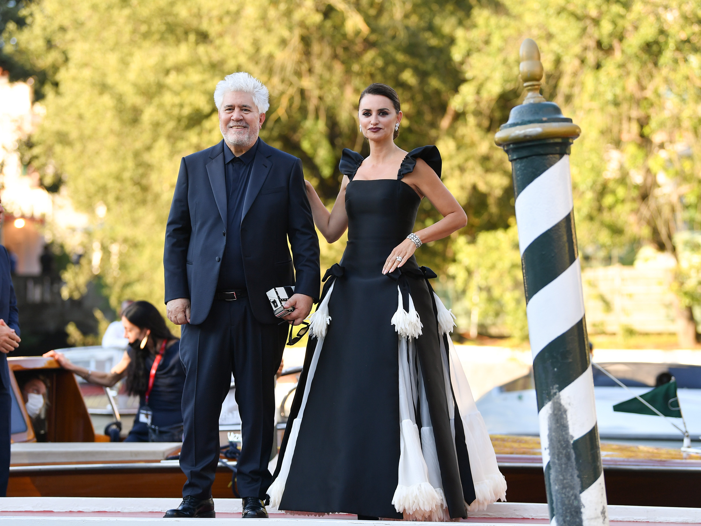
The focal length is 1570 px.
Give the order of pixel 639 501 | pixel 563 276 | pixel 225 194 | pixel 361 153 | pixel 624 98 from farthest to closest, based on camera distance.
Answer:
pixel 361 153, pixel 624 98, pixel 639 501, pixel 225 194, pixel 563 276

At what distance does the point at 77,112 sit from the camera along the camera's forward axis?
25.6m

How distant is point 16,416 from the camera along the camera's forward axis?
9838mm

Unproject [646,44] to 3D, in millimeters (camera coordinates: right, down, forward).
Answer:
(3898, -2879, 20669)

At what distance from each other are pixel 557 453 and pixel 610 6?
17.3 meters

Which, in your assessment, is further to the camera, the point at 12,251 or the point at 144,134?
the point at 12,251

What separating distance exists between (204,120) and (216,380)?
17.8 meters

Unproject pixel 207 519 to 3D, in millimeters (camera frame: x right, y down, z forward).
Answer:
(-456, 819, 5024)

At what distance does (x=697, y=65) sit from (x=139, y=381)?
449 inches

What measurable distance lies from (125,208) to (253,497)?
1980cm

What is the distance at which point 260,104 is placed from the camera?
6.47 m

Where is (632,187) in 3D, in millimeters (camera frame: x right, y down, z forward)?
(4051, -1078, 22559)

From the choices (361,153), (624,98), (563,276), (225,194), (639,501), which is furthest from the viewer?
(361,153)

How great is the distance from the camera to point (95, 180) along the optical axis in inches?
997

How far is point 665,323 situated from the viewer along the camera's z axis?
1386 inches

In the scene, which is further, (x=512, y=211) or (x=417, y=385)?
(x=512, y=211)

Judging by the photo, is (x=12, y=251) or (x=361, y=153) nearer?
(x=361, y=153)

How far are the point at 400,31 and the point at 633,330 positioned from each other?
20.9ft

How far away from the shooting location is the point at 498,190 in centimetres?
2586

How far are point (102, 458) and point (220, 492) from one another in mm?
725

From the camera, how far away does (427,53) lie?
2562 centimetres

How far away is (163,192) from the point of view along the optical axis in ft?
77.4

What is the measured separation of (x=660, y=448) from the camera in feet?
35.3
